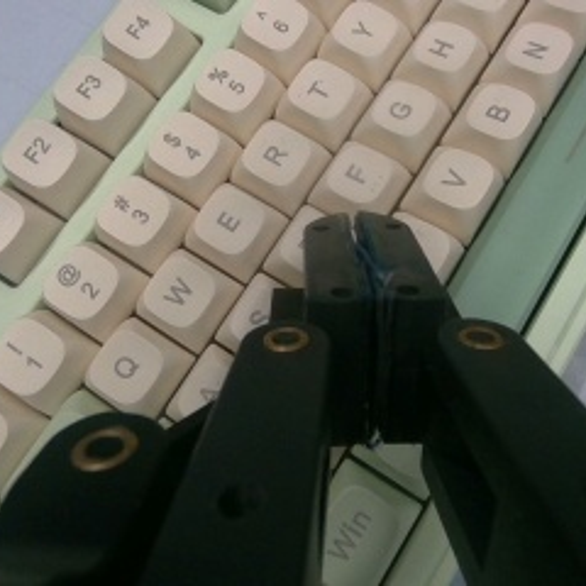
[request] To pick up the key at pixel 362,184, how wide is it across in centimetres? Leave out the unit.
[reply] 1.7
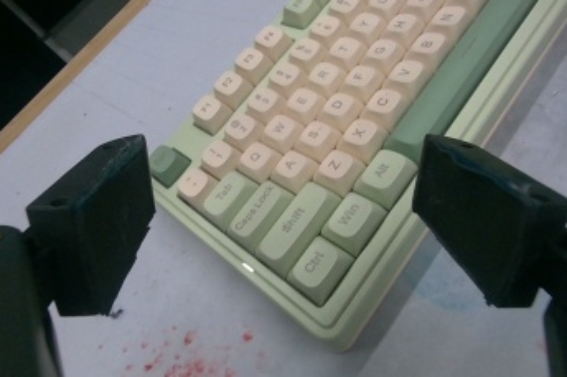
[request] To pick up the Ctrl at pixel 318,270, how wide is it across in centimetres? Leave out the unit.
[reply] 1.6
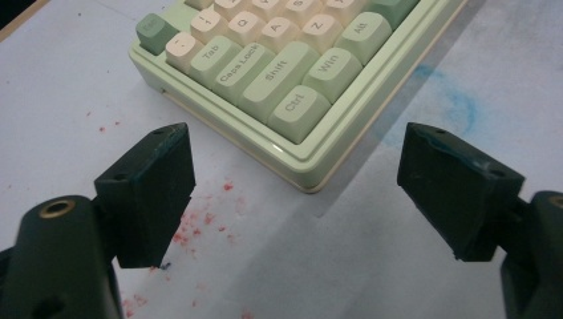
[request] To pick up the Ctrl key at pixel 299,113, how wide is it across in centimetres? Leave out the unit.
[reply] 2.2
